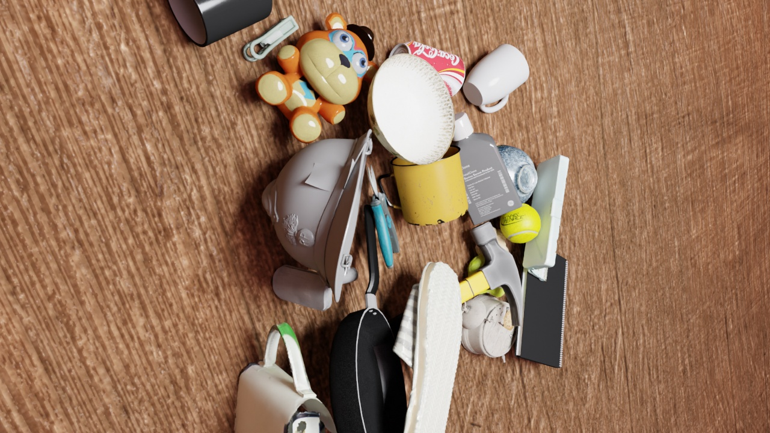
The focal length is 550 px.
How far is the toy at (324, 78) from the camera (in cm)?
69.1
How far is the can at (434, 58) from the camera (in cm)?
79.7
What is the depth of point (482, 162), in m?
0.838
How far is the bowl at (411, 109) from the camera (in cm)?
73.8
